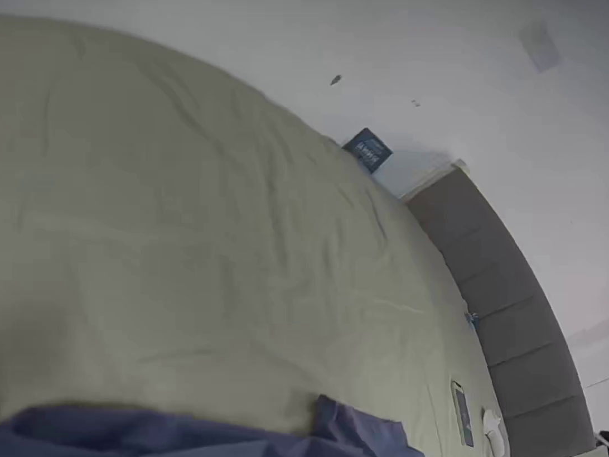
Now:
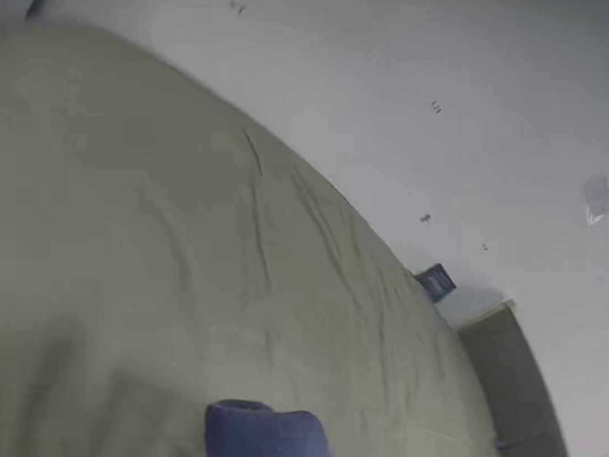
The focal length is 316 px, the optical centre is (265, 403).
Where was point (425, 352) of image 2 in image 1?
[355, 209]
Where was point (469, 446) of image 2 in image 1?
[435, 318]
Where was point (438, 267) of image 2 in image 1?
[365, 132]
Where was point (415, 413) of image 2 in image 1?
[344, 275]
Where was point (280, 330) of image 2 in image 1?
[59, 182]
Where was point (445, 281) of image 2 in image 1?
[377, 147]
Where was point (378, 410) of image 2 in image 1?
[271, 268]
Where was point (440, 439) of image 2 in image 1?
[392, 309]
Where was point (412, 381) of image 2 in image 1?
[336, 237]
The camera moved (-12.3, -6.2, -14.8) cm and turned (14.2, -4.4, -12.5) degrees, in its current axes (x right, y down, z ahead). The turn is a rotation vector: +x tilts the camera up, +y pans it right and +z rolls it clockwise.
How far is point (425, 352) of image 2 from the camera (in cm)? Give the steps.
Same point in image 1: (355, 209)
Lens distortion: too large to triangulate
Depth ≈ 75.1 cm
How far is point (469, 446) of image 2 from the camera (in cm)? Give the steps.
Same point in image 1: (435, 318)
Lens distortion: too large to triangulate
Depth ≈ 77.4 cm
